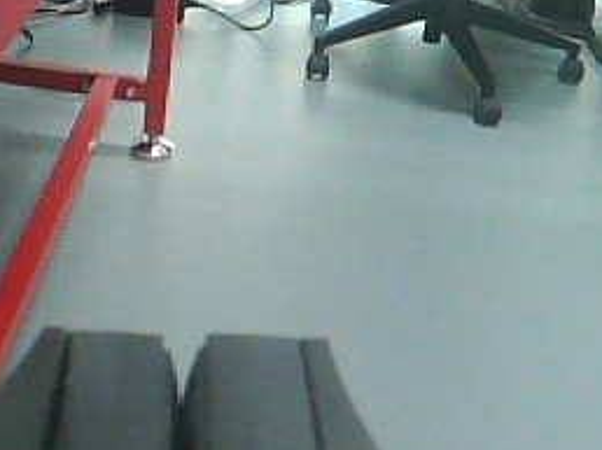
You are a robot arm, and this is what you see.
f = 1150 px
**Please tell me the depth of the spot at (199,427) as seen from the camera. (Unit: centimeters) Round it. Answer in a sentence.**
Looking through the camera, the spot at (199,427) is about 10 cm away.

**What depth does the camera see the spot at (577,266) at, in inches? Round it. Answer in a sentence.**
The spot at (577,266) sits 79 in from the camera.

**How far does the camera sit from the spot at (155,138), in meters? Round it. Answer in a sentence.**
From the viewpoint of this photo, the spot at (155,138) is 2.15 m away.

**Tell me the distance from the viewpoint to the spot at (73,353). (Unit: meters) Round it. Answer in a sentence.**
Measured from the camera, the spot at (73,353) is 0.11 m away.

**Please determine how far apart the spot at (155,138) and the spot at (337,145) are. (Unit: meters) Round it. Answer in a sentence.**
The spot at (155,138) and the spot at (337,145) sit about 0.37 m from each other.

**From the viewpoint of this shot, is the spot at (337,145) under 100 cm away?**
no

